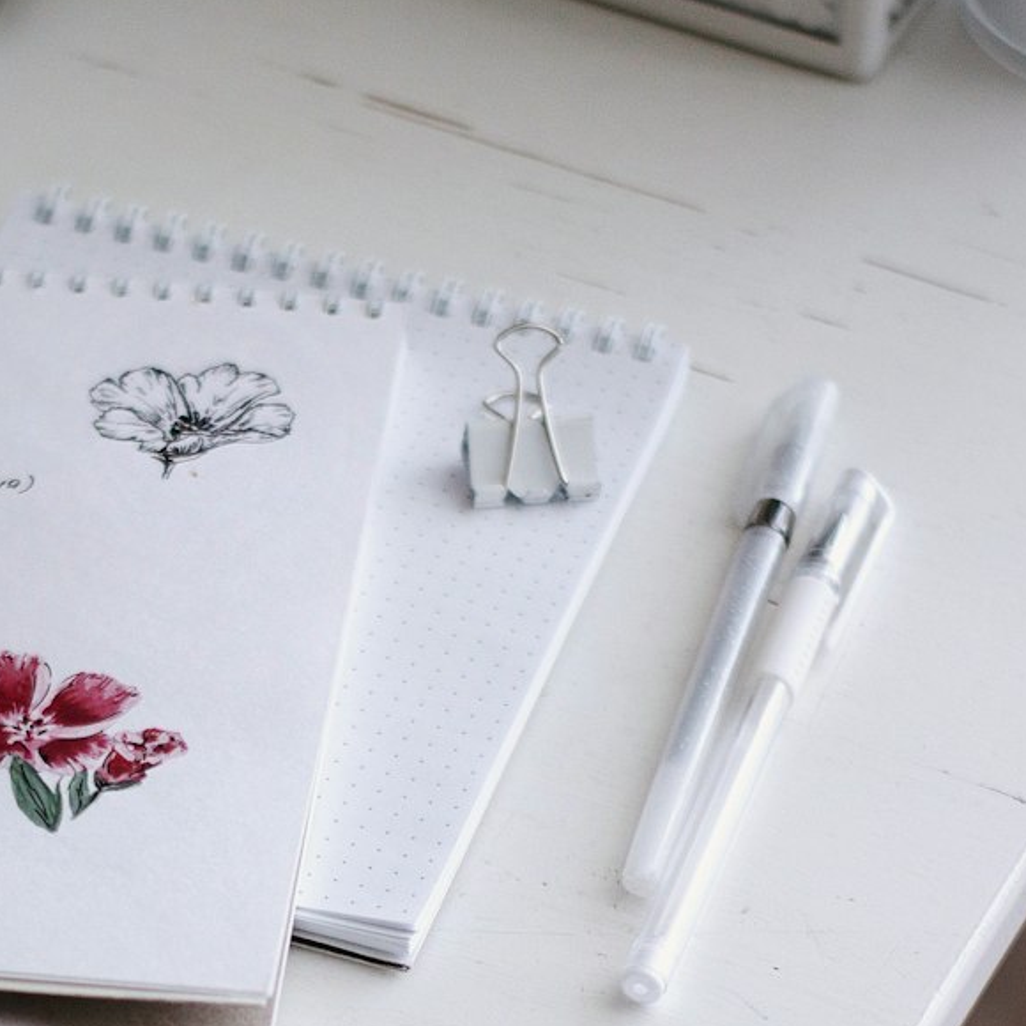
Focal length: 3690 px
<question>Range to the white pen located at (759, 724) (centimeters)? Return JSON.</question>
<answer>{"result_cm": 69.5}</answer>
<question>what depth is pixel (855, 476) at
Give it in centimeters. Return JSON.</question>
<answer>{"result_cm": 73.3}</answer>
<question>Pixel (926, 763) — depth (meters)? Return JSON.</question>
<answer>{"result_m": 0.698}</answer>
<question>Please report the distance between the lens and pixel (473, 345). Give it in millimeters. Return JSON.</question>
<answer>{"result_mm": 764}</answer>
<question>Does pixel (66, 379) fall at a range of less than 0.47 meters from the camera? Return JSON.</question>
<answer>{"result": false}</answer>
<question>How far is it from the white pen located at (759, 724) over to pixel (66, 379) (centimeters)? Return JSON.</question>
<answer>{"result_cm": 15.9}</answer>
